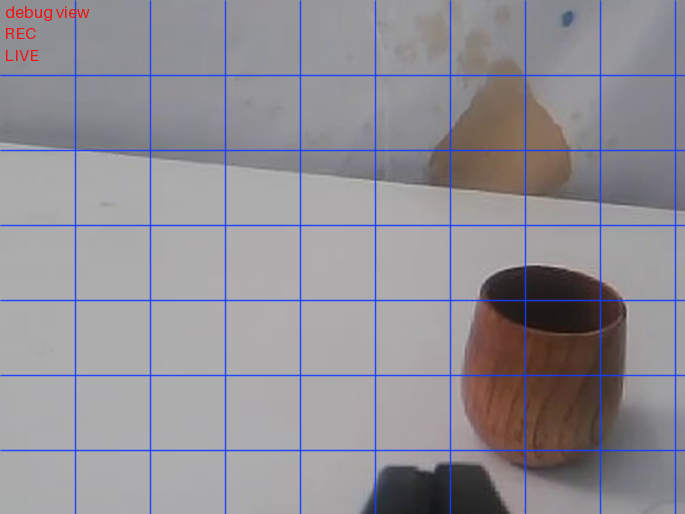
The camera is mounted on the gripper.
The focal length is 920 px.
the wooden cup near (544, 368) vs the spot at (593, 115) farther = spot at (593, 115)
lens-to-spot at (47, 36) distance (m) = 0.773
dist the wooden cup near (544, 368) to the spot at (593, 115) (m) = 0.402
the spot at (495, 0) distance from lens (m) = 0.708
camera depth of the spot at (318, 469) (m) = 0.424
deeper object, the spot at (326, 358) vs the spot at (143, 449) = spot at (326, 358)
